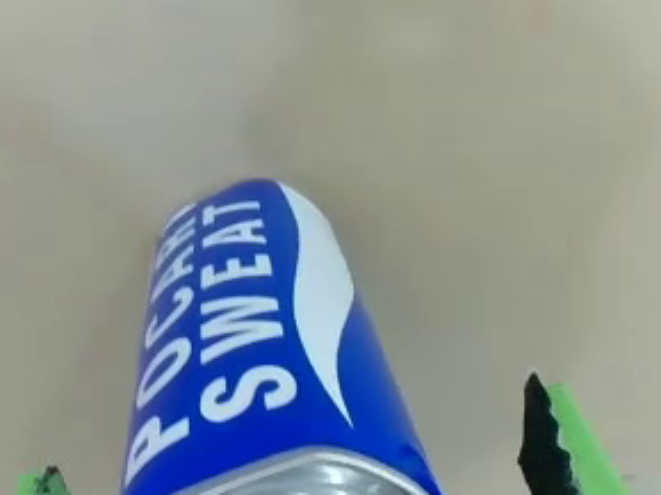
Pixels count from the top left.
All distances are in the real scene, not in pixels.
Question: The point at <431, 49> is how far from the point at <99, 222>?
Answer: approximately 10.4 cm

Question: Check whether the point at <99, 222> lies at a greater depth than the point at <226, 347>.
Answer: yep

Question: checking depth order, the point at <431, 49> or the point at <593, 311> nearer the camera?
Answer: the point at <431, 49>

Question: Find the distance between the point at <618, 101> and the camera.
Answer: approximately 23.4 cm

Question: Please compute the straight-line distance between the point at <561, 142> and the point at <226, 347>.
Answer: approximately 13.9 cm

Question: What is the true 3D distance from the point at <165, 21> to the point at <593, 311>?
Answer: approximately 15.8 cm

